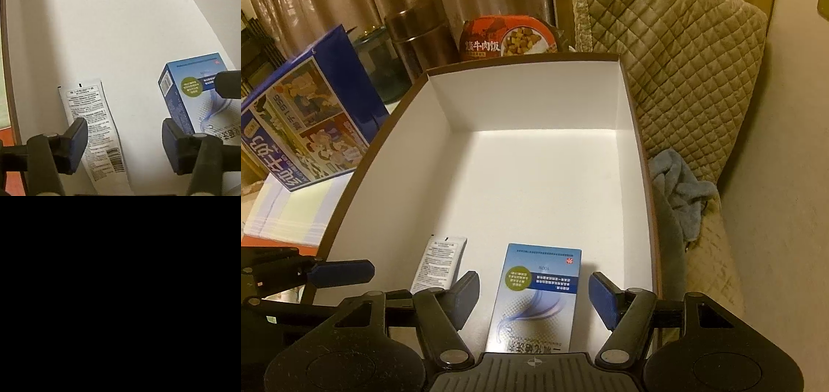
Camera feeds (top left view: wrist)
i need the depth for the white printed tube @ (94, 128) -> 0.249 meters, roughly.
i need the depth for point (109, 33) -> 0.312 meters, roughly.
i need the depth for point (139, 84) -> 0.286 meters, roughly.
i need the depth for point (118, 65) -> 0.293 meters, roughly.
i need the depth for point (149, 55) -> 0.304 meters, roughly.
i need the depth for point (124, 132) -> 0.260 meters, roughly.
